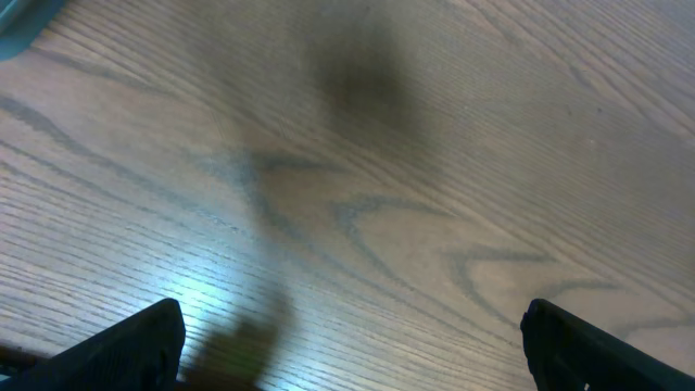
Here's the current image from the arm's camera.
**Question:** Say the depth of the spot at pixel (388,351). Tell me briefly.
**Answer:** About 28.9cm from the camera.

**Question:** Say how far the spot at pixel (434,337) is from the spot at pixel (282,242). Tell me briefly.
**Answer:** Roughly 15.2cm in a straight line.

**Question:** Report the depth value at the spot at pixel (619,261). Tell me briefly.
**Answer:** I'd say 34.9cm.

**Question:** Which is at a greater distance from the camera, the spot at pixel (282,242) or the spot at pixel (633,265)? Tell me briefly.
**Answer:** The spot at pixel (633,265) is further.

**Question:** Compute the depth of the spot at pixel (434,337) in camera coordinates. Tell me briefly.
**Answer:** Roughly 29.9cm.

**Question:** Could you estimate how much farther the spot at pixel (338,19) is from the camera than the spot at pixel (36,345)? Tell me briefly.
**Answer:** The spot at pixel (338,19) sits 6.3cm further back.

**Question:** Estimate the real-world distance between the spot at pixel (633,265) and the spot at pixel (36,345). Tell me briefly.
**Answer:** Around 51.2cm.

